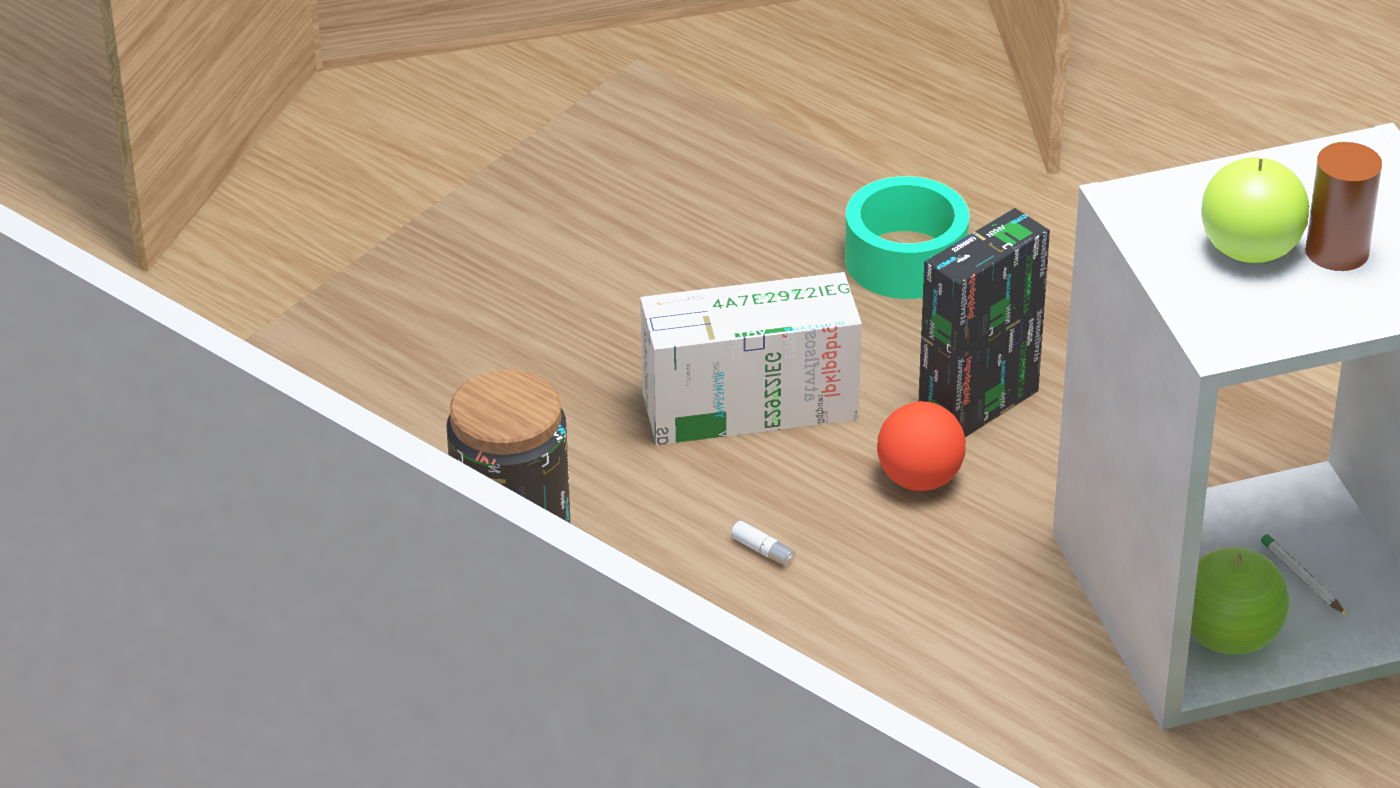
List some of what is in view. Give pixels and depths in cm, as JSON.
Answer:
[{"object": "box", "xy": [984, 320], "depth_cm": 271.0}, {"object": "pencil", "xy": [1301, 573], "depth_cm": 263.1}]

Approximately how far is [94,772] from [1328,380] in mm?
1639

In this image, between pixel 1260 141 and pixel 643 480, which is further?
pixel 1260 141

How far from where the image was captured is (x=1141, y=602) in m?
2.53

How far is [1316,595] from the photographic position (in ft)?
8.61

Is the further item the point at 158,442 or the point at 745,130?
the point at 745,130

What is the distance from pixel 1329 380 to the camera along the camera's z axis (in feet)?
12.63

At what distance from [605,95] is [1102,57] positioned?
1.31 m

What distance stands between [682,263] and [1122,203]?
562mm

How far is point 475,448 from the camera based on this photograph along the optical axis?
102.50 inches

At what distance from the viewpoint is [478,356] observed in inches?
112.29

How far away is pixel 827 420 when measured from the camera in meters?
2.79

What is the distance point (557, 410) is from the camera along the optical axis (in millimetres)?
2616

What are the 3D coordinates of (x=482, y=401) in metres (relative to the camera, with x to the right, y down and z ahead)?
(-0.157, 0.005, 2.624)

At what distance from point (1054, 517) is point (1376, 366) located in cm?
26.1

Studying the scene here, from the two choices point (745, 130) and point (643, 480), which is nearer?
point (643, 480)

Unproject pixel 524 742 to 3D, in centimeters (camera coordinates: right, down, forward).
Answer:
(-11.0, 21.8, 226.5)

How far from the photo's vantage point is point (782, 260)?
9.646 feet
